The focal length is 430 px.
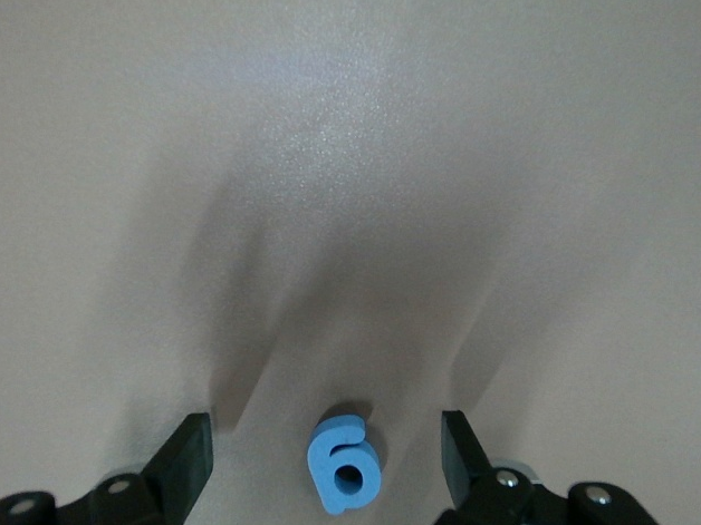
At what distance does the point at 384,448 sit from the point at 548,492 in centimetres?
6.4

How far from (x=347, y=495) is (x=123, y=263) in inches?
4.35

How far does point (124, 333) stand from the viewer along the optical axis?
147mm

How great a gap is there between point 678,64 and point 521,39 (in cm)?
5.4

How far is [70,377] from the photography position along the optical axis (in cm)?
14.8

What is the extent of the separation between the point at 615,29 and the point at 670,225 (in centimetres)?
6.9

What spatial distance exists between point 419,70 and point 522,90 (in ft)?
0.12

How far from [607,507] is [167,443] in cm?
11.6

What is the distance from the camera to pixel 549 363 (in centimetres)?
15.6

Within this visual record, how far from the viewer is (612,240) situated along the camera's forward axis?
0.15 metres

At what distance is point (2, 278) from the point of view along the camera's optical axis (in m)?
0.14

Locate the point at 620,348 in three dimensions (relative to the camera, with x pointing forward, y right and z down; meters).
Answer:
(0.156, 0.099, 0.032)

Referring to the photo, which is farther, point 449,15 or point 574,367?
point 574,367

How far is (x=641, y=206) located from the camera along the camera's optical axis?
0.15m

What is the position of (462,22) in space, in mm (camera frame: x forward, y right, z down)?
(137, 36, -77)

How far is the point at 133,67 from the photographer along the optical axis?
135 mm

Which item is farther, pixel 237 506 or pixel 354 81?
pixel 237 506

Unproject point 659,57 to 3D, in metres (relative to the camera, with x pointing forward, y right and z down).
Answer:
(0.141, 0.102, -0.068)

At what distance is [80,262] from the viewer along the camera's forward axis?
0.14 m

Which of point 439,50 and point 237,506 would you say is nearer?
point 439,50

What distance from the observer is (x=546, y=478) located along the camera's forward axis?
0.536 feet
